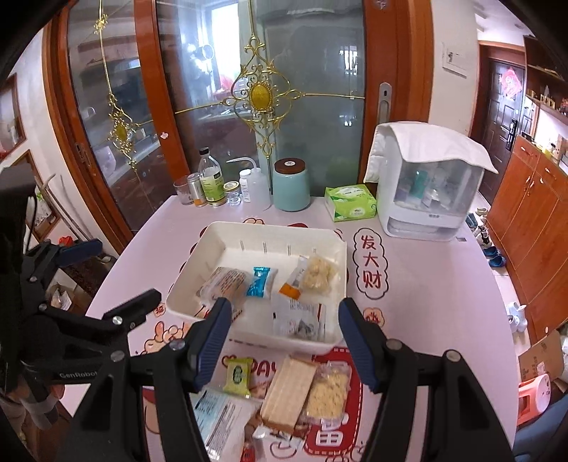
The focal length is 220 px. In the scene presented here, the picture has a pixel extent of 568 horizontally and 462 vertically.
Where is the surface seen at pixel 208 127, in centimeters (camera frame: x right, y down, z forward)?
(-24.6, -38.2, 60.1)

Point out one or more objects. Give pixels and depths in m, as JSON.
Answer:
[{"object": "white tray", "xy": [227, 231], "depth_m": 0.512}, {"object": "table", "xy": [426, 284], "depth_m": 0.429}]

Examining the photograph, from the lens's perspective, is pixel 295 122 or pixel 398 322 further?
pixel 295 122

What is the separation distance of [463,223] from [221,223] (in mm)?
637

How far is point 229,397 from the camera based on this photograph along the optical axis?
283 mm

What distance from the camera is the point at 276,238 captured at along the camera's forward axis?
0.496 m

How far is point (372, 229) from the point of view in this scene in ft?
1.871

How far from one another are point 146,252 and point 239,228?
33.8 centimetres

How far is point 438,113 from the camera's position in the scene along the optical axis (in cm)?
41.2

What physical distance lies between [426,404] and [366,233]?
1.469 feet

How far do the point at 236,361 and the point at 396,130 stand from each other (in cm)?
54.5

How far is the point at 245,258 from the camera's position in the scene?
1.735ft

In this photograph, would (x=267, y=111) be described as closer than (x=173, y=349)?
No

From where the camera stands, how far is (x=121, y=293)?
46.8 centimetres

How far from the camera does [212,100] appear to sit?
0.534 metres

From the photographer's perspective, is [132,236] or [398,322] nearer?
[398,322]

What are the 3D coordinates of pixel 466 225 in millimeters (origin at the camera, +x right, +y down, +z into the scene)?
(623, -64, 550)

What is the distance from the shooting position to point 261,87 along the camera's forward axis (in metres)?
0.491
